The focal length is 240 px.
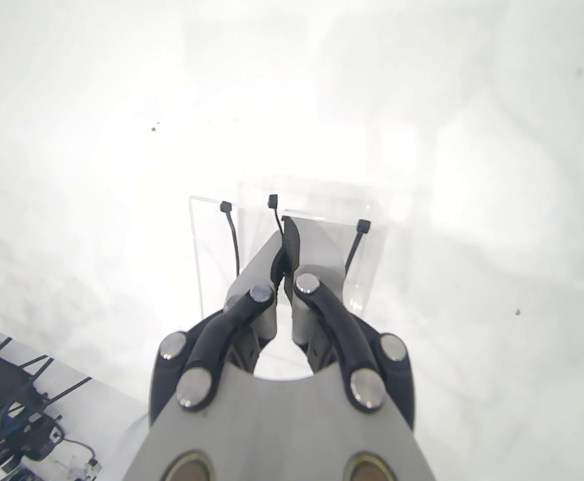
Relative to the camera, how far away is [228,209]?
0.151 metres

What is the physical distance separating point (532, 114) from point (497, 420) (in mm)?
192

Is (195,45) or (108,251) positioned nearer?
(195,45)

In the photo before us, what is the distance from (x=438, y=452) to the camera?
0.602 feet

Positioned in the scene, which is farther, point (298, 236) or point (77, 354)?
point (77, 354)

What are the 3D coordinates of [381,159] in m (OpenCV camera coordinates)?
(0.046, -0.042, 0.114)

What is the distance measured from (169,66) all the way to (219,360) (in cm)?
15.4

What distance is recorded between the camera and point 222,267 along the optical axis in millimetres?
174

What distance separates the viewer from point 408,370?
0.067 m

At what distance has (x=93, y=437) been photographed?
120.22 inches

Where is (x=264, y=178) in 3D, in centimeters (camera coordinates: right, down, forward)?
(-1.5, -3.8, 13.5)

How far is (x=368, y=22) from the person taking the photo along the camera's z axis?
0.093 m

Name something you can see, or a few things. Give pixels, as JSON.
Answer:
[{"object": "clear acrylic stand", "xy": [205, 262]}]

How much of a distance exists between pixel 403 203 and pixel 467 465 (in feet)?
0.713

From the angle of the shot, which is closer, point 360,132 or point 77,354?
point 360,132

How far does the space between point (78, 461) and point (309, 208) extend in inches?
238.95

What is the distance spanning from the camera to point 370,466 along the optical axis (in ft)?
0.156

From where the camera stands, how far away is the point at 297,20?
99mm
